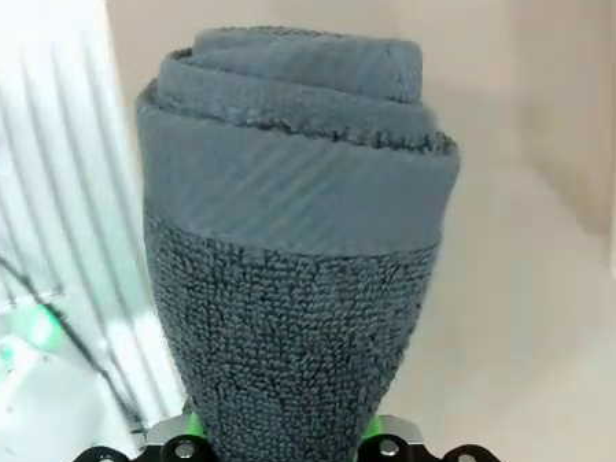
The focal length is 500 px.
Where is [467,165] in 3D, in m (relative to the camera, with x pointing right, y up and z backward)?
(0.096, 0.041, -0.291)

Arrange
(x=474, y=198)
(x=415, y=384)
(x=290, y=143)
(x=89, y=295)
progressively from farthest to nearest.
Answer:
(x=89, y=295), (x=415, y=384), (x=474, y=198), (x=290, y=143)

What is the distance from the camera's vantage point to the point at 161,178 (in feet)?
0.27

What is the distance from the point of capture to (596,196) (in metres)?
0.31

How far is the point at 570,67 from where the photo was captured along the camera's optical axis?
0.27 m

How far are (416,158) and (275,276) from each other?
30mm

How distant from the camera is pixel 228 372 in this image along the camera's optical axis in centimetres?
8.9

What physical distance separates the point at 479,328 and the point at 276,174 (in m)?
0.30

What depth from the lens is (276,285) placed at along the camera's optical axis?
0.08 metres

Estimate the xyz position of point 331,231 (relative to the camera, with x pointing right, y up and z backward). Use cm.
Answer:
(0.4, 0.0, -7.8)

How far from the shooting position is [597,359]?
0.37 metres

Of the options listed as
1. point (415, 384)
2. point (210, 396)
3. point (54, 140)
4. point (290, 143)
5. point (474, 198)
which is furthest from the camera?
point (54, 140)

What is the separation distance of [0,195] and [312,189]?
17.16 inches

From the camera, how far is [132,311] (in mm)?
464

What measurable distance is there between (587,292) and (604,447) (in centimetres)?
21.7

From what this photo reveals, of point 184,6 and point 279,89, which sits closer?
point 279,89

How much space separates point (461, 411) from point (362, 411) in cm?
30.9

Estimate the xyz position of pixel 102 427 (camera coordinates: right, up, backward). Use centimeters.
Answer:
(-22.4, -21.0, -48.0)

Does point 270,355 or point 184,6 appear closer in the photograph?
point 270,355

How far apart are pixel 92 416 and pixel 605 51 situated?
55.9cm

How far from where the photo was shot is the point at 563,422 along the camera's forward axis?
1.286 feet

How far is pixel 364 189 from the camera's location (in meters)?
0.08

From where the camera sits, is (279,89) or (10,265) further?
(10,265)
